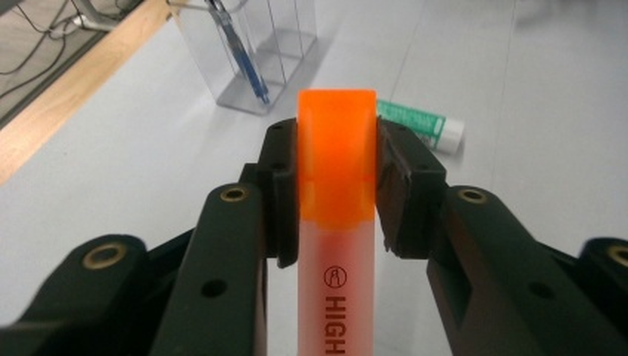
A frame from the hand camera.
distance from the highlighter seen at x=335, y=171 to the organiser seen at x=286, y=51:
22.9 centimeters
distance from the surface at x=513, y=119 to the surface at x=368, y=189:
22.6 centimeters
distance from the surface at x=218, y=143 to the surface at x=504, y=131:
24.0 centimeters
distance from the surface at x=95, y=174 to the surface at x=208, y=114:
11.0 centimeters
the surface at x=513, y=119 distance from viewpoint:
26.4 centimeters
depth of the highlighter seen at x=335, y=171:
10.0 centimeters
